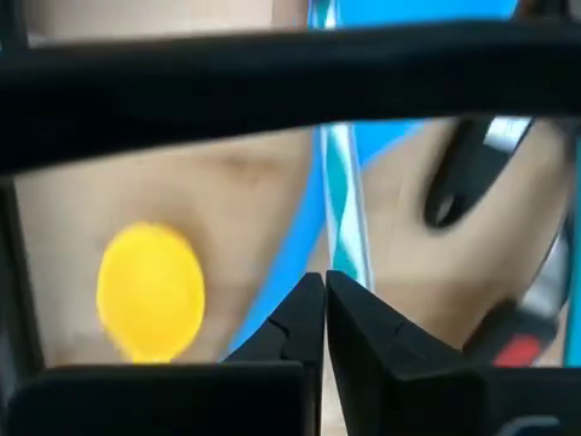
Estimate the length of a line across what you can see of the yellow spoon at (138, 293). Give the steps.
Physical span ≈ 4.4 cm
Opposite edges: (97, 293), (205, 293)
Span in pixels = 205 - 97 = 108 px
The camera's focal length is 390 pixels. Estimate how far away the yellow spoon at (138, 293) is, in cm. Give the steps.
Distance = focal length · physical span / span in pixels = 390 · 4.4 / 108 = 15.9 cm
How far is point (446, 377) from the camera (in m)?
0.042
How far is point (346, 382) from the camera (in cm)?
8.2
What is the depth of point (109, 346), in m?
0.179
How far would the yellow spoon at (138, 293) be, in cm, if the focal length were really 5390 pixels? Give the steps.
Distance = focal length · physical span / span in pixels = 5390 · 4.4 / 108 = 219.6 cm
